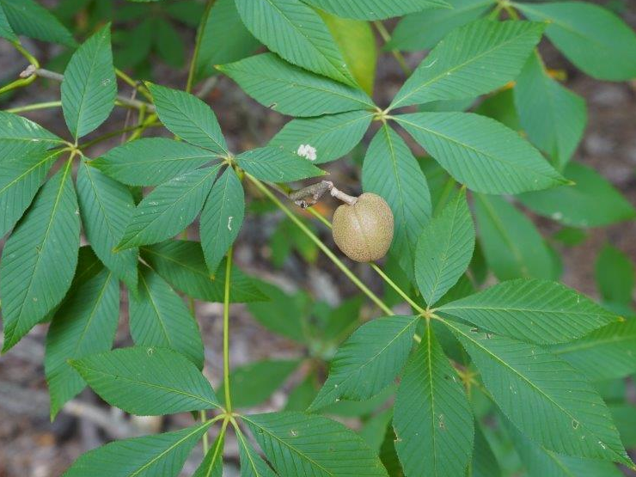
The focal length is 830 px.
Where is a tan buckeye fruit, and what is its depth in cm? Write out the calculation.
Position in the image: (363, 228)
Opposite edges: (355, 260), (372, 192)
Size in pixels = √((372 - 355)² + (260 - 192)²) = 70 px
Real size ≈ 3.5 cm
Distance = focal length · real size / size in pixels = 830 · 3.5 / 70 = 41.5 cm
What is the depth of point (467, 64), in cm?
43.6
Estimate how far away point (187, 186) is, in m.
0.41
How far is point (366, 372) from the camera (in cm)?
39.5
